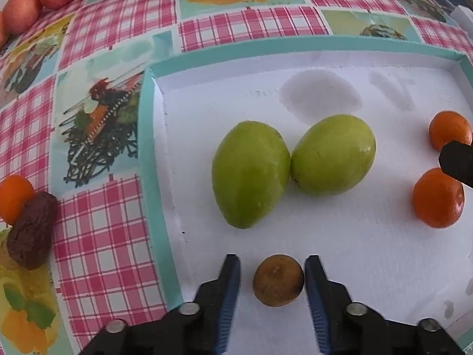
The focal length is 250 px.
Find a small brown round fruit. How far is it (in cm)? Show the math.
Location: (277, 283)
Edges: (259, 300), (297, 262)
Size in pixels = sqrt((297 - 259)^2 + (300 - 262)^2) = 54 px
True size ≈ 2.6 cm
Distance from the camera = focal length * true size / size in pixels = 250 * 2.6 / 54 = 12.0 cm
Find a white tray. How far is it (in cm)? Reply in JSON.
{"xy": [456, 275], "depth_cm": 14.6}
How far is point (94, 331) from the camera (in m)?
0.115
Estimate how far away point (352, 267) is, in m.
0.140
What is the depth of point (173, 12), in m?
0.166
